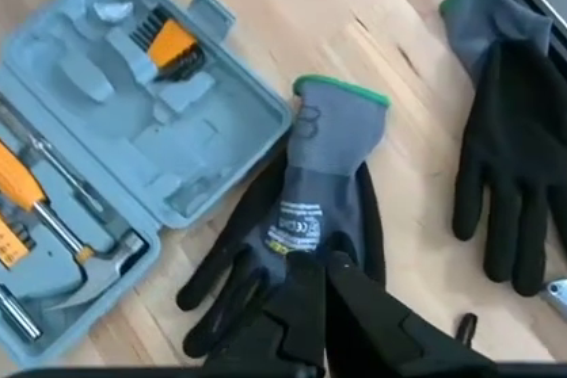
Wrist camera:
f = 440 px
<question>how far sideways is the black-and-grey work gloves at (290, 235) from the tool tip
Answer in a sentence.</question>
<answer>In the left-right direction, the black-and-grey work gloves at (290, 235) are displaced from the claw by 0.3 inches to the left.</answer>
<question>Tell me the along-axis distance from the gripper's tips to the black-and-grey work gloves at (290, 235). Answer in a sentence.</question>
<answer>The forward offset of the black-and-grey work gloves at (290, 235) from the gripper's fingertips along the approach axis is 7.1 inches.</answer>
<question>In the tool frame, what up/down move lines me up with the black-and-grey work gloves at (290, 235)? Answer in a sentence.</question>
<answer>The TCP, moving up or down in gripper coordinates to center on the black-and-grey work gloves at (290, 235), needs to go 2.8 inches down.</answer>
